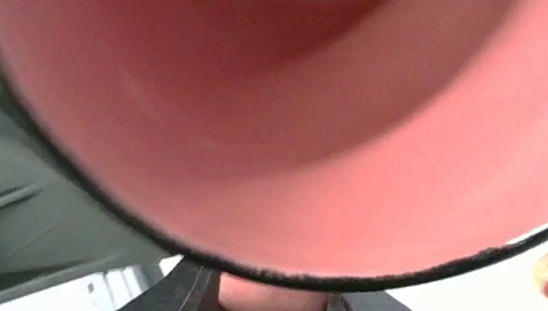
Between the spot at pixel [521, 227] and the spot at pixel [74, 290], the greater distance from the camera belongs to the spot at pixel [74, 290].
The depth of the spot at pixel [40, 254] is 14 centimetres.
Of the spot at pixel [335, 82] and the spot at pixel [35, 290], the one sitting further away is the spot at pixel [35, 290].
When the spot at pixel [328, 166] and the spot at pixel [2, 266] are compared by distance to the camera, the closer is the spot at pixel [328, 166].
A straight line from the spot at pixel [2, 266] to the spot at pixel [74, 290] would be 72 centimetres long.
